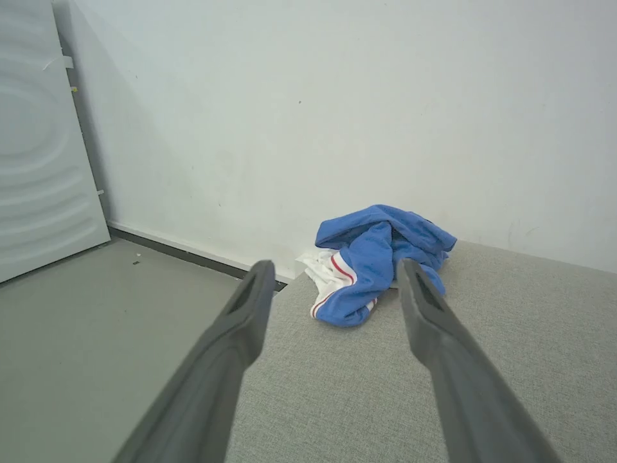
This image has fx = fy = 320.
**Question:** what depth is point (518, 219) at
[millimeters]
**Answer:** 603 mm

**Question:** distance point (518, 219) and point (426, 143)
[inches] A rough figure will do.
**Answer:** 10 in

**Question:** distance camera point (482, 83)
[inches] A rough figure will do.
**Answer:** 22 in

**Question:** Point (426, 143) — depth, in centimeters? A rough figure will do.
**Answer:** 65 cm

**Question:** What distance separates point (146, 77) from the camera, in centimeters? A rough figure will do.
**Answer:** 102 cm

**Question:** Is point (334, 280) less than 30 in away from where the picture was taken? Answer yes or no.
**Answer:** Yes

